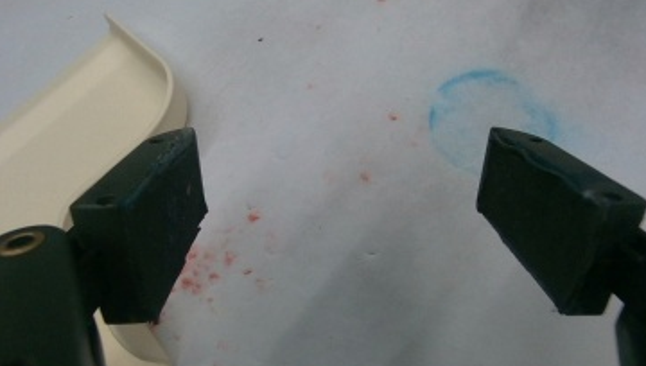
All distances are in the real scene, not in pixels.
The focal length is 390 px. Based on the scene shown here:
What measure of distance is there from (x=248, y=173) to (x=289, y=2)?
10.3cm

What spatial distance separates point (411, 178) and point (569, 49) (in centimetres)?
8.7

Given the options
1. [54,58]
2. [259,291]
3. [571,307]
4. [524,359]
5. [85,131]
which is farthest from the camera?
[54,58]

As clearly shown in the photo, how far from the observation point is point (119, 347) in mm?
130

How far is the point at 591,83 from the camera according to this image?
15.0cm

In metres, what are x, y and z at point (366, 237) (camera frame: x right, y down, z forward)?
(0.016, 0.020, 0.140)

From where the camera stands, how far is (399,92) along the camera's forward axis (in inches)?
6.53

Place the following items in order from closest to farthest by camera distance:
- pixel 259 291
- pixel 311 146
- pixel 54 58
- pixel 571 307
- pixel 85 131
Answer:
pixel 571 307 < pixel 259 291 < pixel 311 146 < pixel 85 131 < pixel 54 58

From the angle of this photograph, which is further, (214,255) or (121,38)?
(121,38)

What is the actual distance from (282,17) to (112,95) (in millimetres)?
97

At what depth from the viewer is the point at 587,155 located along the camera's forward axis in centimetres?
13.8

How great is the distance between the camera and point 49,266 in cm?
6.3

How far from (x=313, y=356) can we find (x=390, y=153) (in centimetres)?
7.9

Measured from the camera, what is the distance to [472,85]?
0.525 ft

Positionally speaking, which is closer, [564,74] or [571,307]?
[571,307]

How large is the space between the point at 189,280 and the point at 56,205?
7.8 cm

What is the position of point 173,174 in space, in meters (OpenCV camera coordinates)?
(-0.034, -0.002, 0.089)

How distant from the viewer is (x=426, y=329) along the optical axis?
12.3 cm

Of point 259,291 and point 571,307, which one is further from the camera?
point 259,291

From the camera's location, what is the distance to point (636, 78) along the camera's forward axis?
147mm

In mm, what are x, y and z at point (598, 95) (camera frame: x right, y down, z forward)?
(105, -33, 147)

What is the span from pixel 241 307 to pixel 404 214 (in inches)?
2.64

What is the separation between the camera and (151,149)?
0.302ft
